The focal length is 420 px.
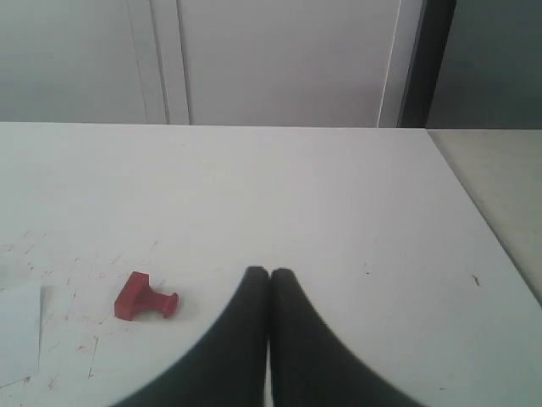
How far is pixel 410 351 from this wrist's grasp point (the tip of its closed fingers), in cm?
30.3

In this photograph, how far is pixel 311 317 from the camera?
83 millimetres

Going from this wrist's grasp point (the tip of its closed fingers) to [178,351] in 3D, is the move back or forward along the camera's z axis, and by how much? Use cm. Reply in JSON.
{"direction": "forward", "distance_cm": 25.5}

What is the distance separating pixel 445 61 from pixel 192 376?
922 mm

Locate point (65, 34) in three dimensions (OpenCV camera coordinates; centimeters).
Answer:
(-44.5, -33.0, 91.7)

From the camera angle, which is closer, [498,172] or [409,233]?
[409,233]

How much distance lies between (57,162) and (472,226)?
585 millimetres

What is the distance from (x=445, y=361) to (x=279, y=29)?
2.326ft

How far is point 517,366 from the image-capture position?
0.360m

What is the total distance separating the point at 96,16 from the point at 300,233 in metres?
0.697

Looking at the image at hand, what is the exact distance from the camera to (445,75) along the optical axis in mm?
876

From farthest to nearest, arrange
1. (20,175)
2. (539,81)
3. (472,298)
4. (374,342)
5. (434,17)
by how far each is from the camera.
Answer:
(539,81) > (434,17) > (20,175) > (472,298) > (374,342)

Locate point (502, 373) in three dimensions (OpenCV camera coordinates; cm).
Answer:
(19.6, 15.8, 35.5)

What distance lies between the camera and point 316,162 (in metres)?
0.629

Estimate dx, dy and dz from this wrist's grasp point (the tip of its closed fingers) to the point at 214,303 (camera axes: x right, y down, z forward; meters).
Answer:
(-0.057, 0.083, 0.297)

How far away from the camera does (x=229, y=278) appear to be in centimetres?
44.4

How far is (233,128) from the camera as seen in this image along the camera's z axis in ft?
2.367

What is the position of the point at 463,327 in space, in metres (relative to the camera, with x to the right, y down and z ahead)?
(0.180, 0.132, 0.393)

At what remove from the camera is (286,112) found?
0.962 metres

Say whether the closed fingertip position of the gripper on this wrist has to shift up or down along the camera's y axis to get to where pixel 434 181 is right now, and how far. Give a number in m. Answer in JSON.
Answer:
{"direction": "up", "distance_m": 0.041}

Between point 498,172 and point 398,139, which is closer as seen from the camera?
point 498,172

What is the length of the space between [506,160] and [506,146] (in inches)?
1.83

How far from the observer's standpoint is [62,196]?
56.3 cm

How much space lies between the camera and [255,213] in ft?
1.743

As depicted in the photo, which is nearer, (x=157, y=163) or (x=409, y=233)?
(x=409, y=233)

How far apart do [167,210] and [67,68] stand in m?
0.611

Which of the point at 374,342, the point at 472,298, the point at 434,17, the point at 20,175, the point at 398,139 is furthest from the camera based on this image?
the point at 434,17
